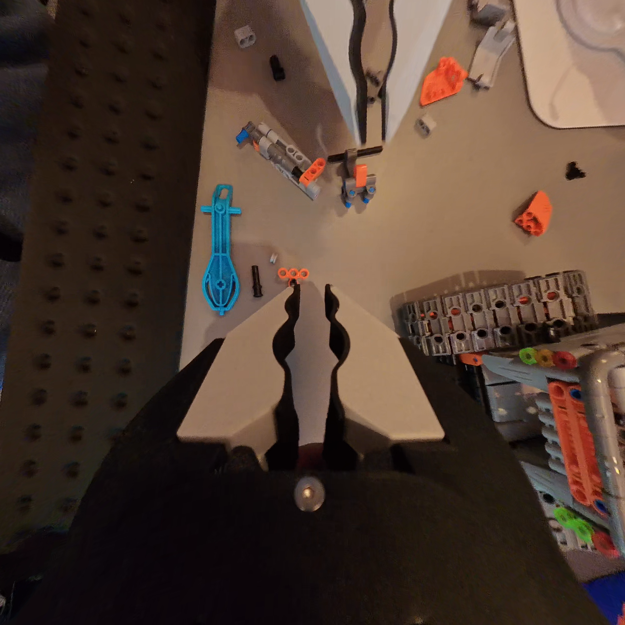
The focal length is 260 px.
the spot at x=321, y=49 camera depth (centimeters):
12.2
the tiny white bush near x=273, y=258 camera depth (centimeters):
19.9
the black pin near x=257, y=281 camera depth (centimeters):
19.7
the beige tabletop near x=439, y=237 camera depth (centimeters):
22.3
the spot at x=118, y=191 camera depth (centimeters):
17.5
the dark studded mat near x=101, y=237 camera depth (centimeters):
17.2
